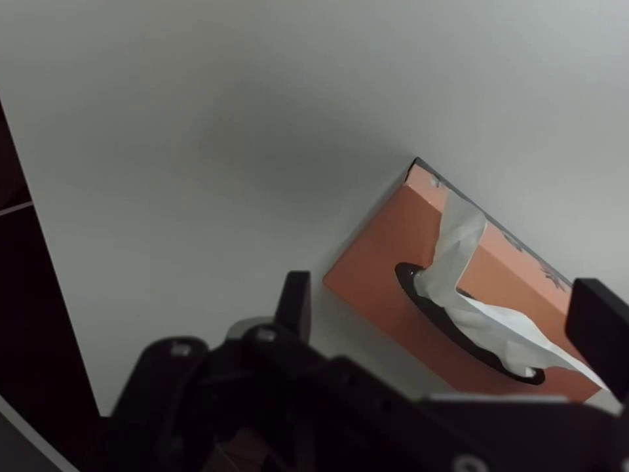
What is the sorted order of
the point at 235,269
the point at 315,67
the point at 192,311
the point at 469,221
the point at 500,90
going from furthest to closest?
the point at 192,311
the point at 235,269
the point at 315,67
the point at 500,90
the point at 469,221

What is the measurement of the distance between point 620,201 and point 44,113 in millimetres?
628

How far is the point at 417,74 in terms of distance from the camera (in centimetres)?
45.3

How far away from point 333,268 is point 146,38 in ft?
1.048

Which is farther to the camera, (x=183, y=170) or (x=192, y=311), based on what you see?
(x=192, y=311)

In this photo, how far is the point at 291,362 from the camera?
0.104 m

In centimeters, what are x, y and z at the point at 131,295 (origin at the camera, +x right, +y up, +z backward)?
(-23.4, -7.6, -63.8)

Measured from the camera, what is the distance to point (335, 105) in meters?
0.484

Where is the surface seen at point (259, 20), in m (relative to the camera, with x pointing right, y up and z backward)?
(-0.053, 0.211, -0.477)

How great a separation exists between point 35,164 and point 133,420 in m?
0.616

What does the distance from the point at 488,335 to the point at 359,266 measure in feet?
0.381

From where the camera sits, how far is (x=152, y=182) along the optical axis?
572 millimetres

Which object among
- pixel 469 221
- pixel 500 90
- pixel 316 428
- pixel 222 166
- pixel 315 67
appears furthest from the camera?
pixel 222 166

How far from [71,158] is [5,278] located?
2.722ft

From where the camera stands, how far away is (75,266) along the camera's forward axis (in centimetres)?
64.7

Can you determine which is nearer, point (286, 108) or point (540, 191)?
point (540, 191)

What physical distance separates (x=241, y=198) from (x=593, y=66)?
14.66 inches

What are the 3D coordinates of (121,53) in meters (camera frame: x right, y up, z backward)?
(-0.204, 0.194, -0.529)

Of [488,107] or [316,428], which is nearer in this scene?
[316,428]

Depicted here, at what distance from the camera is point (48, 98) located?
57.3 centimetres

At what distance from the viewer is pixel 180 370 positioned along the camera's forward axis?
0.102 m

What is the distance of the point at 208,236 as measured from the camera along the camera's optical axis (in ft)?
1.890

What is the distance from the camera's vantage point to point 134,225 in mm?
599
